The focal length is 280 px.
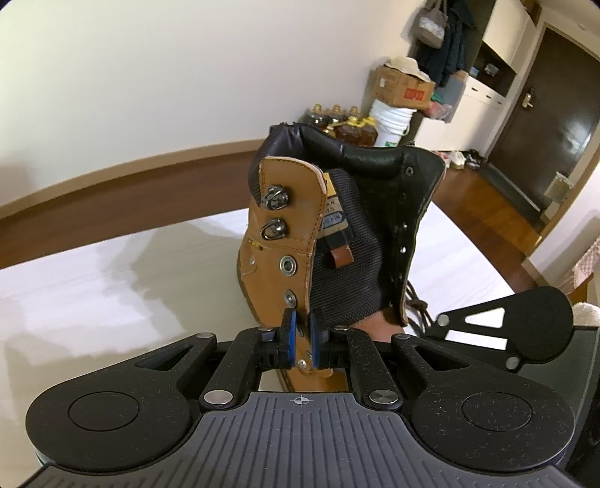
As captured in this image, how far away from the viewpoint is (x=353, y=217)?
0.196m

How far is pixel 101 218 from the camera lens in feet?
3.751

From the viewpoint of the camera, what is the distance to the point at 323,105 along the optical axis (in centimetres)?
177.6

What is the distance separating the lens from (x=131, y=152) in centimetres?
131.3

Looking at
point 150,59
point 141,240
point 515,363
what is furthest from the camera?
point 150,59

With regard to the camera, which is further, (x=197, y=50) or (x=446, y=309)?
(x=197, y=50)

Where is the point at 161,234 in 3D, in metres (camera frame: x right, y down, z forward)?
(-0.170, -0.016, 0.311)

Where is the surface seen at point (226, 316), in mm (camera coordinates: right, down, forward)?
(-73, 68, 261)

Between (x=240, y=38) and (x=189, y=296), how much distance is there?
1472 millimetres

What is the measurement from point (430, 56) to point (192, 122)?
1879 mm

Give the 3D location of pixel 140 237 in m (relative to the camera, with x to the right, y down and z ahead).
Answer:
(-0.196, -0.012, 0.301)

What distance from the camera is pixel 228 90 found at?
4.484 ft

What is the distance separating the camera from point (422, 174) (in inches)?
6.46

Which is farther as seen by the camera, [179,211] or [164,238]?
[179,211]

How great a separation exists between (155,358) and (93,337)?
21.3 cm

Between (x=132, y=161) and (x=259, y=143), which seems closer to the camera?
(x=132, y=161)

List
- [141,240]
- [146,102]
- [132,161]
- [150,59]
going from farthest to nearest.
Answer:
[132,161] > [146,102] > [150,59] > [141,240]

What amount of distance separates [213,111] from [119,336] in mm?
1523

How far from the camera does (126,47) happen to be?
870 mm

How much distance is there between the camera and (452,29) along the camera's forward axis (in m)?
1.445

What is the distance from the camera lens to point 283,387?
226mm

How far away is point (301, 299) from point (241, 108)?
5.390 ft

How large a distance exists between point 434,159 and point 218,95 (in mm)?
1543
